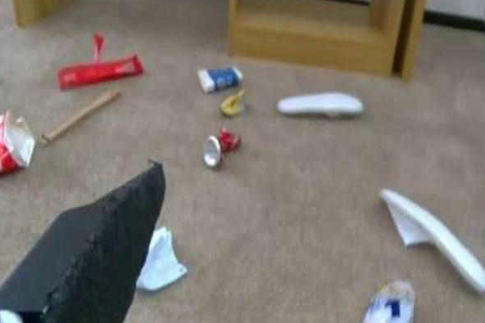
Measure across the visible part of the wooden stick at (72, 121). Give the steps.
True size: about 22.6 cm
Opposite edges: (42, 142), (117, 91)
Size in the image = sqrt((117 - 42)^2 + (142 - 91)^2) = 91 px
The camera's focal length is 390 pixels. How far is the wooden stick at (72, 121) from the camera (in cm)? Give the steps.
Depth = focal length * true size / size in the image = 390 * 22.6 / 91 = 96.9 cm
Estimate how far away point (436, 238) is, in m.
0.763
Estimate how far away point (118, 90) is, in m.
1.067
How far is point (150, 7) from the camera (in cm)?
158.3
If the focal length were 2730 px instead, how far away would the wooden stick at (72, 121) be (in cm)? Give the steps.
Depth = focal length * true size / size in the image = 2730 * 22.6 / 91 = 678.0 cm
